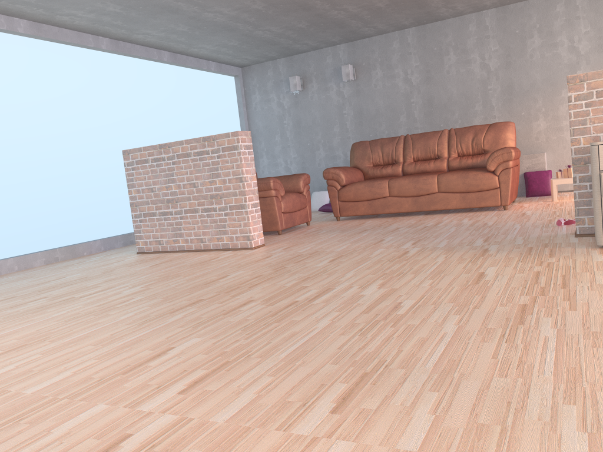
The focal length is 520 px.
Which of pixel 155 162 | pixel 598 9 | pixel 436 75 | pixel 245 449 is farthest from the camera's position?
pixel 436 75

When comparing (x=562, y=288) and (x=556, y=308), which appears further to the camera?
(x=562, y=288)

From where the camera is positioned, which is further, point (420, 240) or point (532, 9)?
point (532, 9)

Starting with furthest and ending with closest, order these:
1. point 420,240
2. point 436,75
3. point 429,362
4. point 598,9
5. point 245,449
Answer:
point 436,75
point 598,9
point 420,240
point 429,362
point 245,449

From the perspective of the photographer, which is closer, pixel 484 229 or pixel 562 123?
pixel 484 229

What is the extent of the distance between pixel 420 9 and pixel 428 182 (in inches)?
91.3

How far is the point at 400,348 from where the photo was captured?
5.85ft

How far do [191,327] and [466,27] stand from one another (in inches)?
245

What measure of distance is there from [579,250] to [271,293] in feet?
5.92

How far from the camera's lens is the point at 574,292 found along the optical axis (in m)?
2.20

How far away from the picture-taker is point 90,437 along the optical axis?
1.38m

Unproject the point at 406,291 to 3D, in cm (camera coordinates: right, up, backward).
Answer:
(51, -32, -254)

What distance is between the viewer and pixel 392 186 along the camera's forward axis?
5963mm

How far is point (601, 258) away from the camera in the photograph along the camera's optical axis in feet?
9.09

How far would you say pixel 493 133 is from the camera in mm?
6086

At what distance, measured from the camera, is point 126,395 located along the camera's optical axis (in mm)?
1643

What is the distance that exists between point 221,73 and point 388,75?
2.62 metres

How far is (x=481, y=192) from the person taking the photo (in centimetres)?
554

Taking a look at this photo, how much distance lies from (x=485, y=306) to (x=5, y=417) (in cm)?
177

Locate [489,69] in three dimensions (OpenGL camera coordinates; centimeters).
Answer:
(249, 208, -694)

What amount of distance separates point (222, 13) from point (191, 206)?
2323 millimetres

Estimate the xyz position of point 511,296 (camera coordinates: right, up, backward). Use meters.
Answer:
(0.91, -0.30, -2.25)

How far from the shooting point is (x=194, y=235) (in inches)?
195
